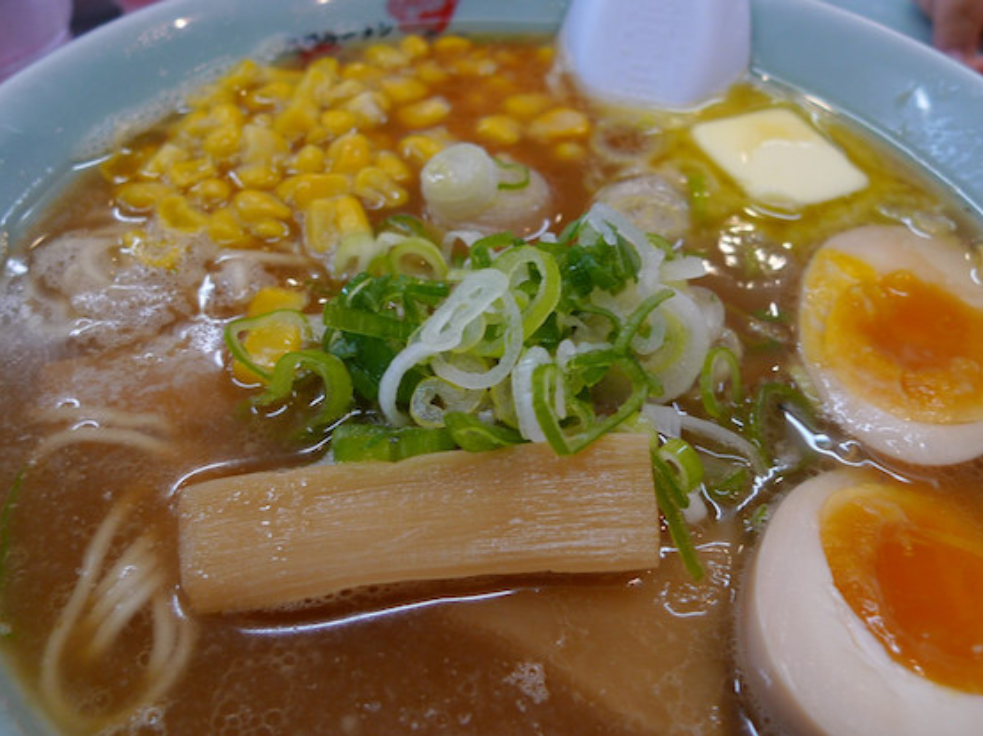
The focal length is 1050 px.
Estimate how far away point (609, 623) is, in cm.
14.3
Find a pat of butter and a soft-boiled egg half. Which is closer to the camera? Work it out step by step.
Pat of butter: pixel (779, 158), depth ~ 20.5 cm
Soft-boiled egg half: pixel (905, 644), depth ~ 12.9 cm
Comparison: 12.9 < 20.5
Closer: soft-boiled egg half
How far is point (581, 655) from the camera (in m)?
0.141
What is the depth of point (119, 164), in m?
0.198
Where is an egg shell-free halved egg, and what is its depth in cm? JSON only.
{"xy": [877, 690], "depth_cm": 12.6}
